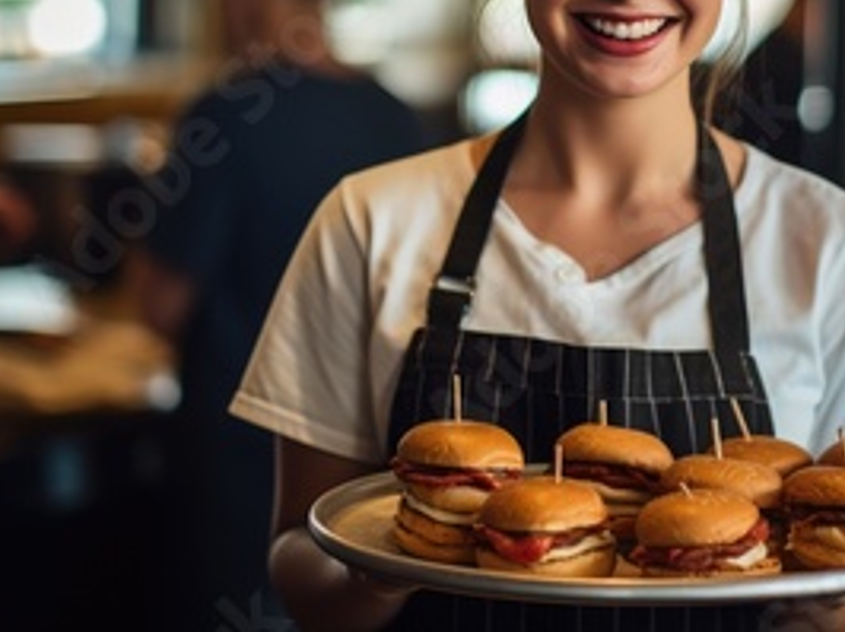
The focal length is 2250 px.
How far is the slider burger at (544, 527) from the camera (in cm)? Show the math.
Edges: (474, 527), (611, 527)
Real size ≈ 9.1 cm
Apparent size = 611 - 474 = 137 px
Distance = focal length × real size / apparent size = 2250 × 9.1 / 137 = 149.5 cm
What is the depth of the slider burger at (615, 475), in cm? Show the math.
Edges: (557, 442), (632, 529)
Real size ≈ 8.1 cm
Apparent size = √((632 - 557)² + (529 - 442)²) = 115 px
Distance = focal length × real size / apparent size = 2250 × 8.1 / 115 = 158.5 cm
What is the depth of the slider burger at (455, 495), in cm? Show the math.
Edges: (456, 418), (456, 564)
Real size ≈ 9.9 cm
Apparent size = 564 - 418 = 146 px
Distance = focal length × real size / apparent size = 2250 × 9.9 / 146 = 152.6 cm
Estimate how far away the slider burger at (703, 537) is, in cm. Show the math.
Edges: (633, 533), (770, 533)
Real size ≈ 9.1 cm
Apparent size = 770 - 633 = 137 px
Distance = focal length × real size / apparent size = 2250 × 9.1 / 137 = 149.5 cm
